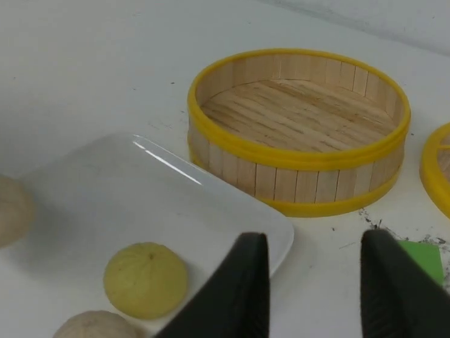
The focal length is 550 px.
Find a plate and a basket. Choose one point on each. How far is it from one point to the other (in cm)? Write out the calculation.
Plate: at (123, 194), depth ≈ 49.0 cm
Basket: at (301, 112), depth ≈ 59.1 cm
Gap across the image ≈ 17.7 cm
Depth gap = 59.1 - 49.0 = 10.1 cm
Total distance = sqrt(gap across the image^2 + depth gap^2) = sqrt(17.7^2 + 10.1^2) = 20.4 cm
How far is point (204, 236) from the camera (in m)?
0.451
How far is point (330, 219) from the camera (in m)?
0.490
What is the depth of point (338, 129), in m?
0.567
